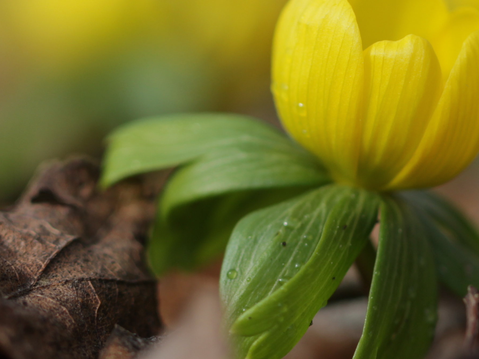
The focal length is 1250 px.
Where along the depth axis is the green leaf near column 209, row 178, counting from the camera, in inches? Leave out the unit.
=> 5.4
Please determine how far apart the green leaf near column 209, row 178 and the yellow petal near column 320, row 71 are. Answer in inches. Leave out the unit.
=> 0.7
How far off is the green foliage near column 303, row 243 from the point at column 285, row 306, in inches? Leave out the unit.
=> 0.3
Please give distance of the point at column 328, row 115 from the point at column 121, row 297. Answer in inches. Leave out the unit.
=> 1.1
